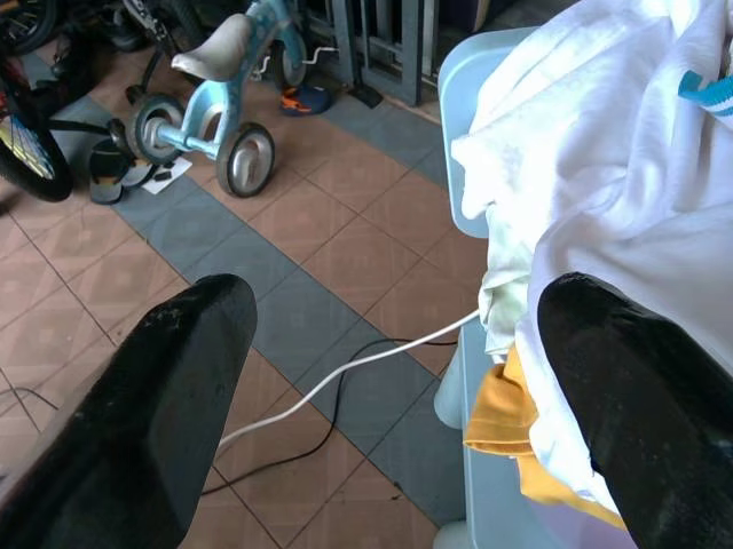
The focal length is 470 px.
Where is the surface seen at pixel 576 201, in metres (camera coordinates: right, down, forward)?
(0.094, -0.033, 0.215)

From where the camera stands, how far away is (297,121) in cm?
127.6

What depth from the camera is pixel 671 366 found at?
6.4 centimetres

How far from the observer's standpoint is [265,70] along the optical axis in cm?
127.4

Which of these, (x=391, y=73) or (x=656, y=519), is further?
(x=391, y=73)

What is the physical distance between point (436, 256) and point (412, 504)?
1.608ft

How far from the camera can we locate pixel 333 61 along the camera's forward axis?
1.296m

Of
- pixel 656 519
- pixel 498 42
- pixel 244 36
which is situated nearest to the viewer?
pixel 656 519

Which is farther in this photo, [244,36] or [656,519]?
[244,36]

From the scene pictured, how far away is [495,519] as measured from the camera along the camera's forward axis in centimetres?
46.1

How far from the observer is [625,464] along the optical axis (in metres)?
0.074

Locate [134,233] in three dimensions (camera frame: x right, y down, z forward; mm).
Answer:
(-566, -97, 1120)

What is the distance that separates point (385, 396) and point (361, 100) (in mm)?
822

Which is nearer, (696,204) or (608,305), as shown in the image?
(608,305)

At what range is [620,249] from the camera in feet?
0.573

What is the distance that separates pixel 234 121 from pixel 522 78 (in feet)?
3.089

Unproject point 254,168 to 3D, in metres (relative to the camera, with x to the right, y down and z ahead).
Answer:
(-0.273, -0.248, 1.102)

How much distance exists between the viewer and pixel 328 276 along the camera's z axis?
1.017 metres

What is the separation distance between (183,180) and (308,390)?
0.660 meters

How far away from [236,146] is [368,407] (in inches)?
24.68

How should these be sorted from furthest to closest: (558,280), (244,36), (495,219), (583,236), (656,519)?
(244,36) > (495,219) > (583,236) > (558,280) > (656,519)

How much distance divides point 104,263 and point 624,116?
1.130 metres

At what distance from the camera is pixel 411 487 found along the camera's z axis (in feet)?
2.621
